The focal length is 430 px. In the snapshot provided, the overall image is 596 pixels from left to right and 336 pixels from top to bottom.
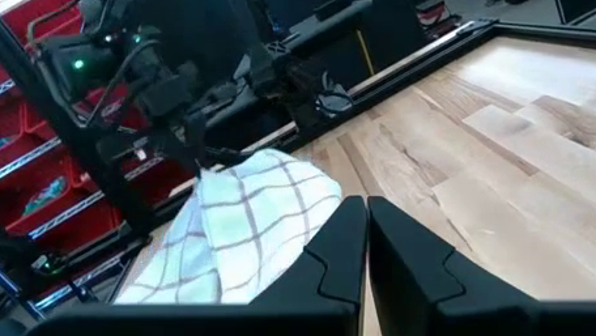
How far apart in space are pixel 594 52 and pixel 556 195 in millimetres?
277

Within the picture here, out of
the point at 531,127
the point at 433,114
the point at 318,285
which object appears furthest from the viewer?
the point at 433,114

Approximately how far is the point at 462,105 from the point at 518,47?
17.1 cm

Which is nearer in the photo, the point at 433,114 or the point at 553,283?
the point at 553,283

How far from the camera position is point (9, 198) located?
2.362 meters

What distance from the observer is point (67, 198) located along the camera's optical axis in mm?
2356

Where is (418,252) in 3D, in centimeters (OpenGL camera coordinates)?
(2.1, -1.5, -7.2)

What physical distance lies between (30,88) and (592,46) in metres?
0.822

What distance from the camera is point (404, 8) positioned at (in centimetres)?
228.1

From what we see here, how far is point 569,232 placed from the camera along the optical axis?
0.292 meters

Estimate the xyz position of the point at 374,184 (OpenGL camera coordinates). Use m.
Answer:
(0.093, -0.020, -0.505)

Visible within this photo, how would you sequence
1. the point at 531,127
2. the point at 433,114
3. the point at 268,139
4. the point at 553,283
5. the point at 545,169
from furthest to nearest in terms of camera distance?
the point at 268,139, the point at 433,114, the point at 531,127, the point at 545,169, the point at 553,283

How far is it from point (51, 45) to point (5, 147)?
210.7cm

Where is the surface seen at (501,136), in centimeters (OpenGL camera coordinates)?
(22.1, 3.4, -44.3)

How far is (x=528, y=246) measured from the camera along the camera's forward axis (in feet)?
0.988

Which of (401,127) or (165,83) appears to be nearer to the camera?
(165,83)

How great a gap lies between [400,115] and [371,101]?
116mm

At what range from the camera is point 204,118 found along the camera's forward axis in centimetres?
55.3

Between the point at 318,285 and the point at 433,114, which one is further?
the point at 433,114

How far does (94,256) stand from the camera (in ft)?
2.653

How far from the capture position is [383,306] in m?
0.087

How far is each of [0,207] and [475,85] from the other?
2.557 m

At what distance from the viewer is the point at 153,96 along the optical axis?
51.0 centimetres
